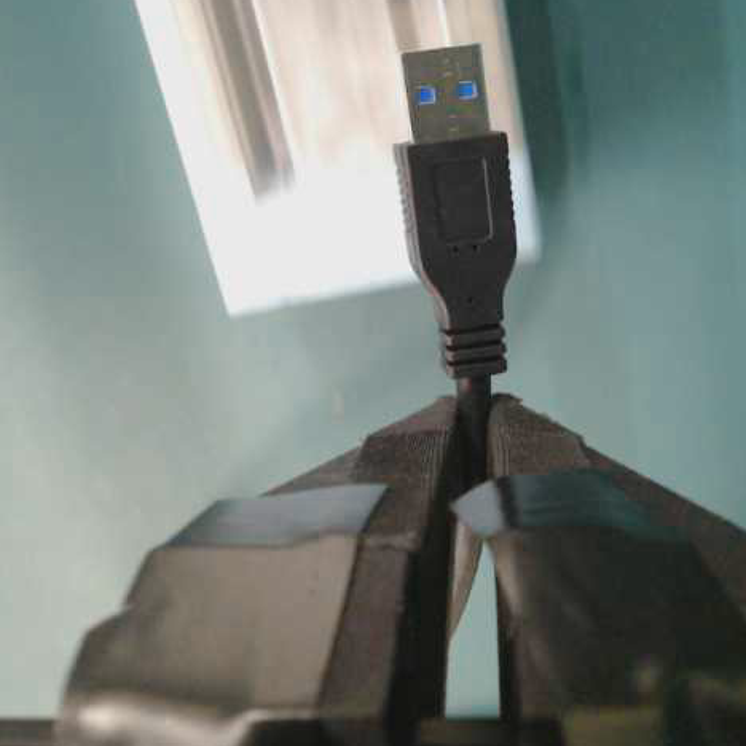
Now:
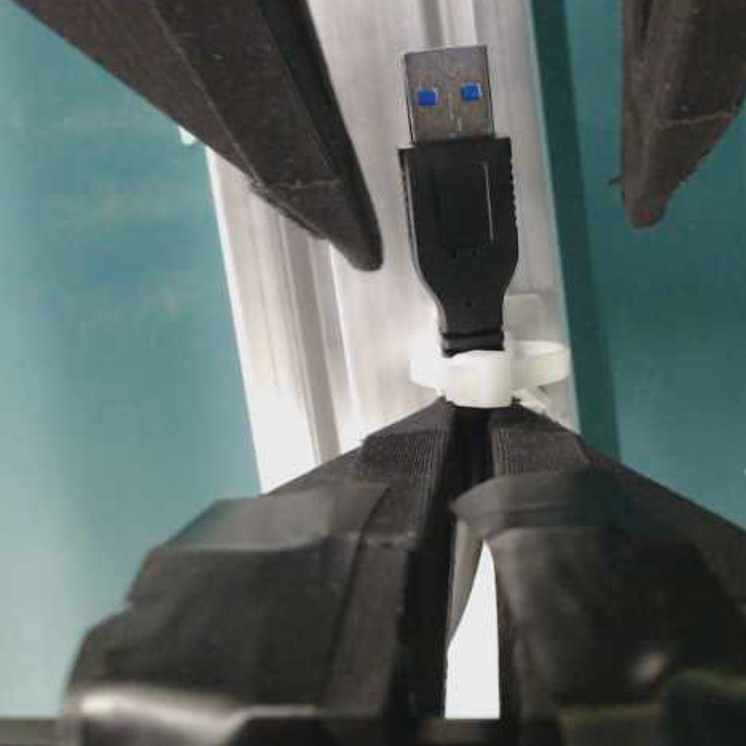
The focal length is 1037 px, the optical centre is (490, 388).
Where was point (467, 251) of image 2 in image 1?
moved
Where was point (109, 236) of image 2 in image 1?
out of view
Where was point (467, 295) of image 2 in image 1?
moved
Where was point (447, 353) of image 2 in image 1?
moved
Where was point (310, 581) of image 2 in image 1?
on the gripper
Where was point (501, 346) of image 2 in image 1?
moved
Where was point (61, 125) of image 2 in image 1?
out of view
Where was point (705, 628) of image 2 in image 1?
on the gripper
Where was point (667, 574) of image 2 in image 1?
on the gripper
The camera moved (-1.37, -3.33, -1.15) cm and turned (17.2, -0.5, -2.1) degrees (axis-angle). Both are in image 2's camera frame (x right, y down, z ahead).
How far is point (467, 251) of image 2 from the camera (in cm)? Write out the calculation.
Same point in image 1: it moved, so can't triangulate
Estimated depth ≈ 14.0 cm
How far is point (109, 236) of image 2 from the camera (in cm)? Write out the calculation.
Same point in image 1: out of view, so can't triangulate
Estimated depth ≈ 20.8 cm
